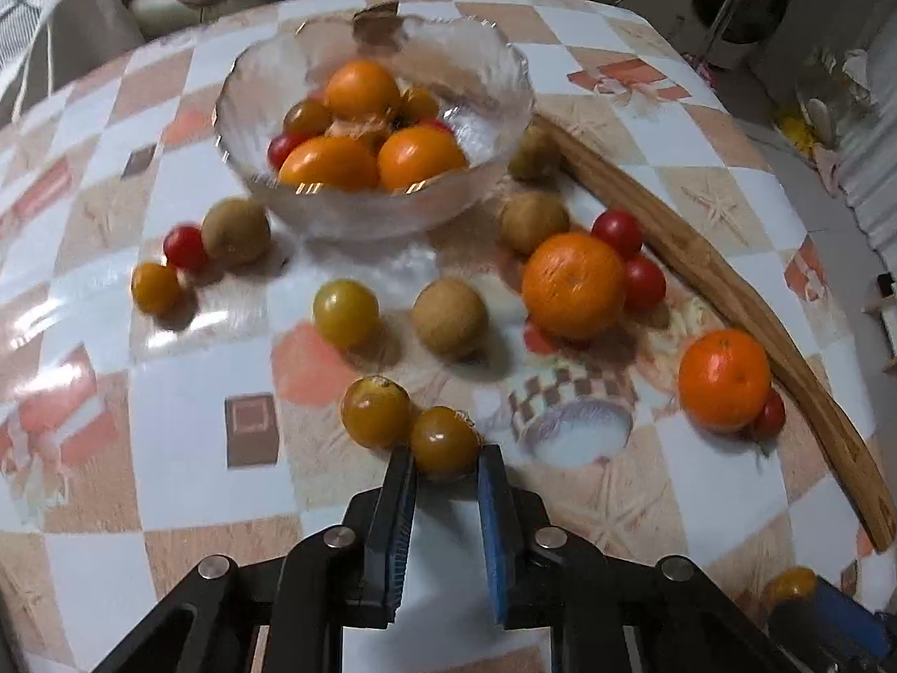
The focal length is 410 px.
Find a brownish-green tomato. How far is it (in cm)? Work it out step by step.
Position in the image: (374, 412)
Edges: (376, 376), (376, 449)
Span in the image = 449 - 376 = 73 px
True span ~ 2.2 cm
Distance from the camera = focal length * true span / span in the image = 410 * 2.2 / 73 = 12.4 cm
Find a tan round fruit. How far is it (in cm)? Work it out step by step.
Position in the image: (448, 315)
Edges: (422, 290), (478, 346)
Span in the image = sqrt((478 - 422)**2 + (346 - 290)**2) = 79 px
True span ~ 2.5 cm
Distance from the camera = focal length * true span / span in the image = 410 * 2.5 / 79 = 13.0 cm
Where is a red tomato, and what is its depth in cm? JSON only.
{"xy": [616, 225], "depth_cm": 14.9}
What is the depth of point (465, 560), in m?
0.122
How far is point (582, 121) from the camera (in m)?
0.199
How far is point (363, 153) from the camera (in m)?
0.135
